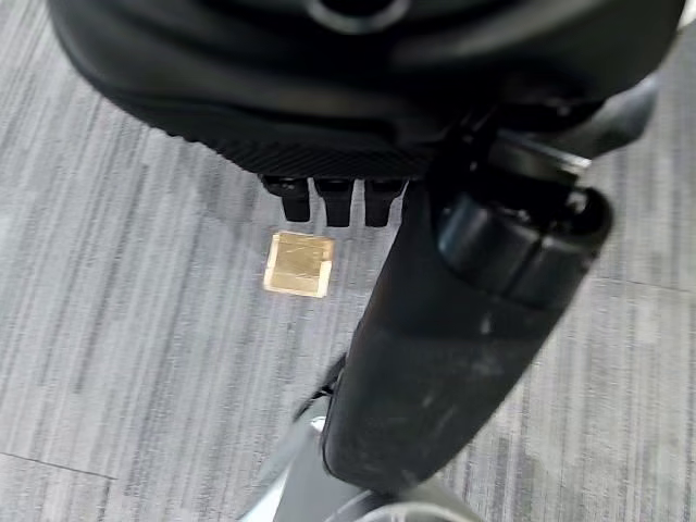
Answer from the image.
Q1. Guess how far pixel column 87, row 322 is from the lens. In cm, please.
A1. 59.7

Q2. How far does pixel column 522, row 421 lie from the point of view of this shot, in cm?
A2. 55.9

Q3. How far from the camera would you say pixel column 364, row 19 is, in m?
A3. 0.040

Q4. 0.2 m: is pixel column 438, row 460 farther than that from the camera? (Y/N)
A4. N

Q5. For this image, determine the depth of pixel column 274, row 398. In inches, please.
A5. 22.4

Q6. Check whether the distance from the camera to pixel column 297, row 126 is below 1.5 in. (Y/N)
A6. N

